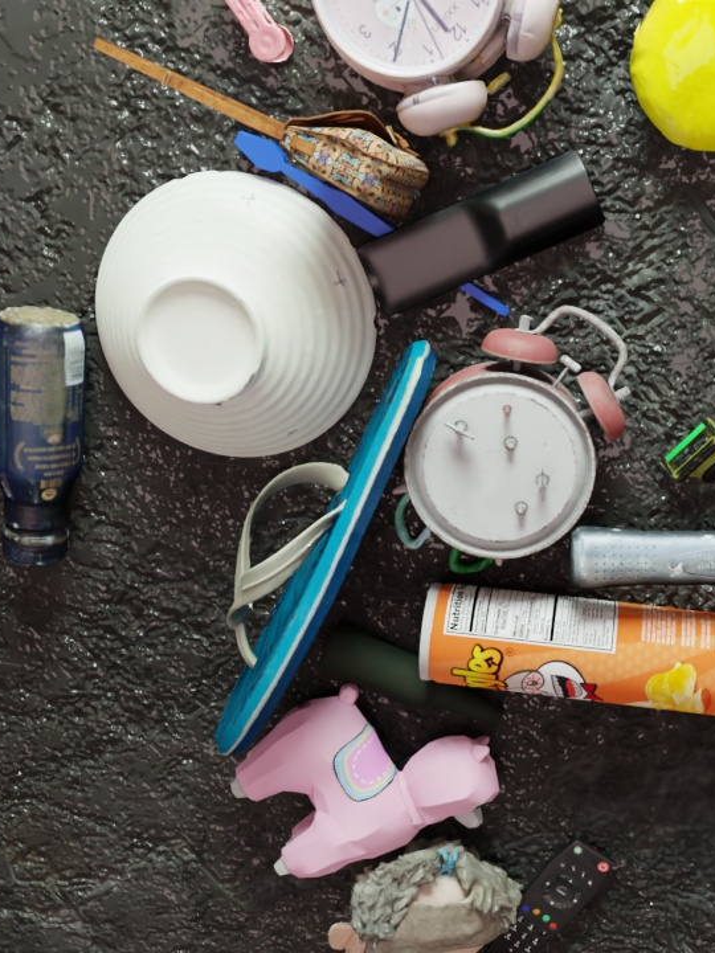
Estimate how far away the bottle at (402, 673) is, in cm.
79.3
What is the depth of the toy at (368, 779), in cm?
79.8
